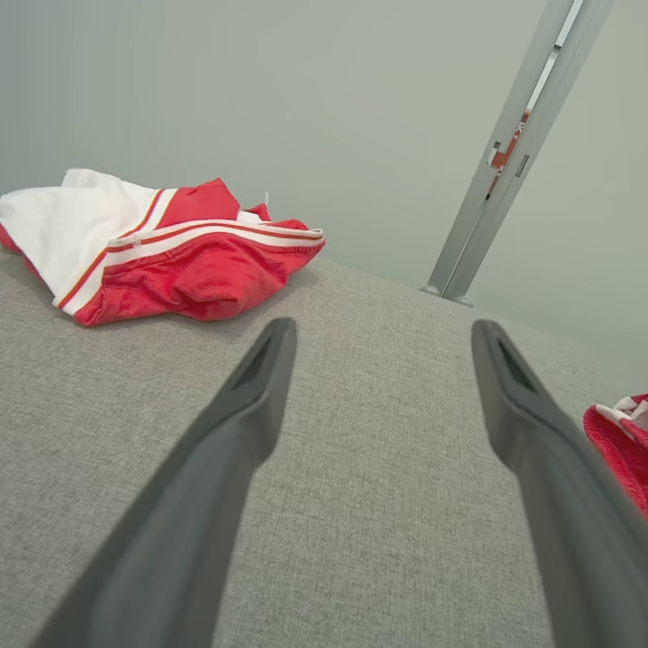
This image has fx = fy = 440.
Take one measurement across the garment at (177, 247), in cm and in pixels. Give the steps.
True size ~ 23.7 cm
Opposite edges: (6, 247), (321, 247)
Size in pixels = 321 - 6 = 315 px
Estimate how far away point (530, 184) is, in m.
0.69
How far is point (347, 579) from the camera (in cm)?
19.4
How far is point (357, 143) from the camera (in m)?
0.69
